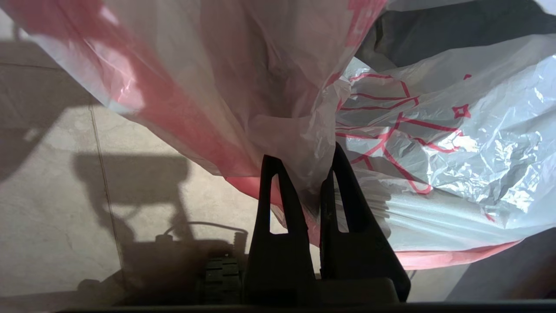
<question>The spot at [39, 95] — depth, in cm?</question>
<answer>36.2 cm.</answer>
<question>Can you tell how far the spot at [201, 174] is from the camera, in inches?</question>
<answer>17.6 in.</answer>
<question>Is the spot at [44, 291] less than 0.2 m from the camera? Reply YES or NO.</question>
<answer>NO.</answer>
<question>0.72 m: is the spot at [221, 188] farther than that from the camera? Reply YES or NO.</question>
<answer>NO.</answer>
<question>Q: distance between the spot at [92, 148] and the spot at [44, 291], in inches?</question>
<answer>11.6 in.</answer>
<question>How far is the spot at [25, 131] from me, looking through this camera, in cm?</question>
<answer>38.2 cm.</answer>
